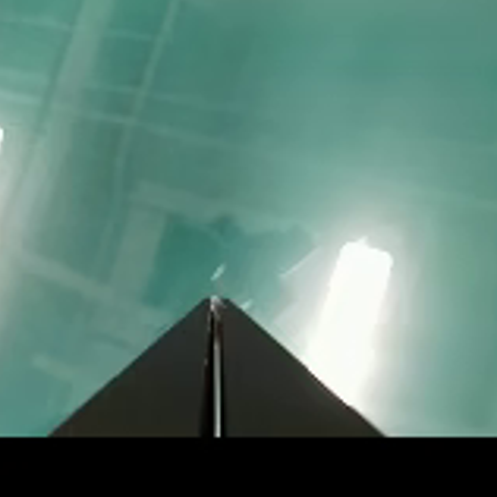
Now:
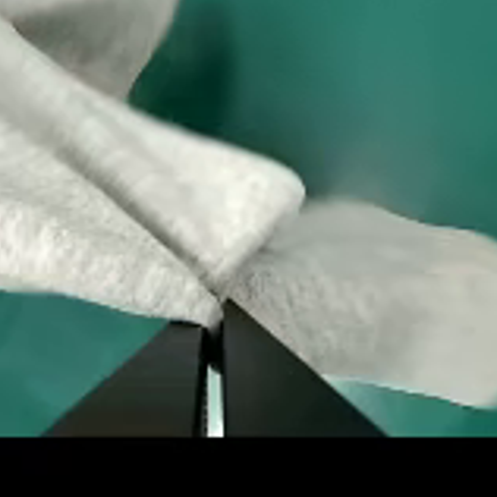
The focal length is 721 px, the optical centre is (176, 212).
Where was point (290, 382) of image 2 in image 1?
on the gripper
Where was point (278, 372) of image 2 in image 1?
on the gripper
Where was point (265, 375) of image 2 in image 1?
on the gripper
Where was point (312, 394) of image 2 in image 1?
on the gripper
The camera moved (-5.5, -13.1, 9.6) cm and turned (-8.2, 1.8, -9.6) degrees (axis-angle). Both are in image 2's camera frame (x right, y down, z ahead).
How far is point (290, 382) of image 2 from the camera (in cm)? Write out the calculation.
Match in image 1: it moves with the camera, so can't triangulate
Estimated depth ≈ 12.1 cm
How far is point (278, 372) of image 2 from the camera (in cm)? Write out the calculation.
Match in image 1: it moves with the camera, so can't triangulate
Estimated depth ≈ 12.6 cm
